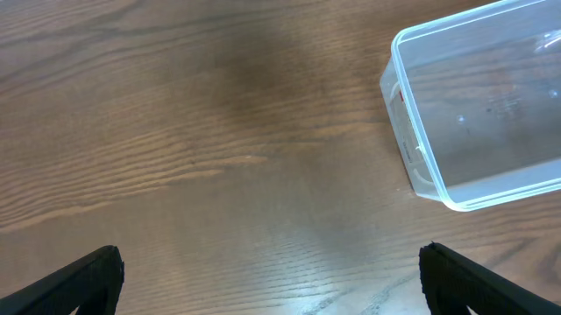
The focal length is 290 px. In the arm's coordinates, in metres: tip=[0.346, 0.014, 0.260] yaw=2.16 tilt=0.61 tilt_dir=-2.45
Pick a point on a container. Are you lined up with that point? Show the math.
Container: at (470, 83)
Going straight down, the gripper lands at: (294, 216)
Error right in the picture ~ 0.228 m
Error up in the picture ~ 0.174 m
Picture right, in the arm's axes = (cos(yaw), sin(yaw)) = (cos(2.16), sin(2.16)) = (-0.556, 0.831)
Picture up, in the arm's axes = (-sin(yaw), cos(yaw)) = (-0.831, -0.556)
Move = error right * picture right + error up * picture up = 0.228 * (-0.556, 0.831) + 0.174 * (-0.831, -0.556) = (-0.271, 0.093) m
New position = tip + move = (0.346, 0.014) + (-0.271, 0.093) = (0.075, 0.107) m
Distance to move = sqrt((-0.271)**2 + 0.093**2) = 0.287 m
Lined up (within 0.02 m)? 0.287 >= 0.02, so no
